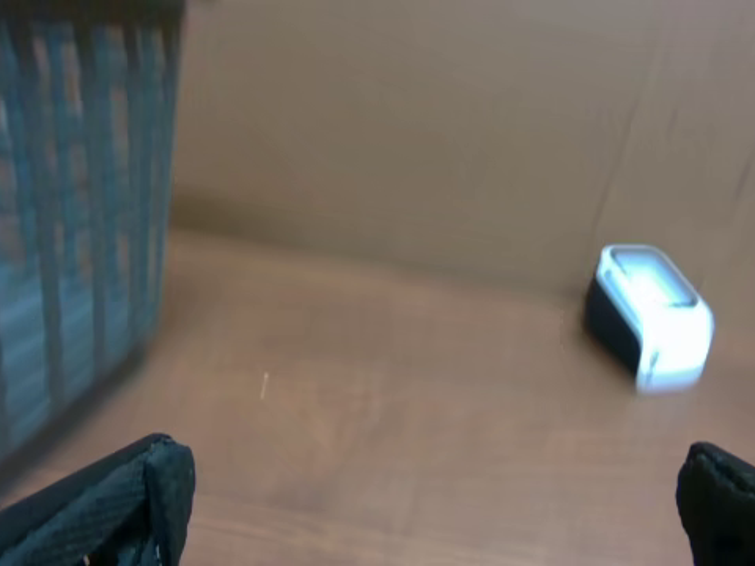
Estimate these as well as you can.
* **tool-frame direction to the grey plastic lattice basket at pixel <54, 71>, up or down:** up
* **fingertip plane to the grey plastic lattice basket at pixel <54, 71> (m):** 0.172
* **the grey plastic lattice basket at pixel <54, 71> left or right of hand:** left
